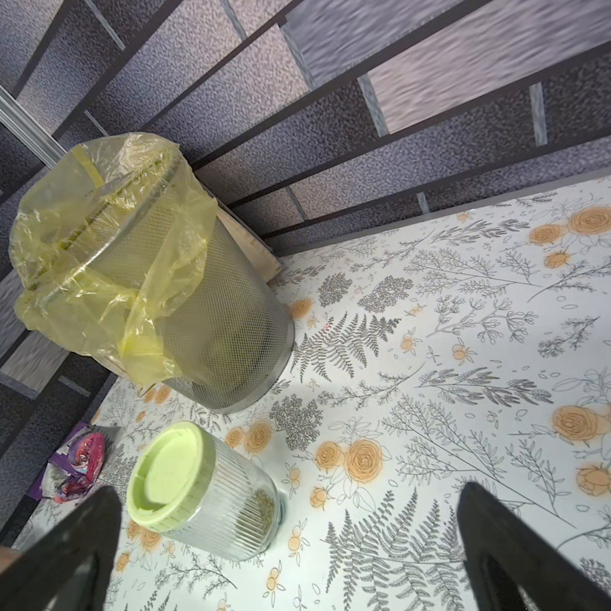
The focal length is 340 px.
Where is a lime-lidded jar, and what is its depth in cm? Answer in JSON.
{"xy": [203, 497], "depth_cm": 26.8}
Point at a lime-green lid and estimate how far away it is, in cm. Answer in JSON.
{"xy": [175, 463], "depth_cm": 29.1}
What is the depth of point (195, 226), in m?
0.342
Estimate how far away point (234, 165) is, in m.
0.609
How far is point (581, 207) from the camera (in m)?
0.373
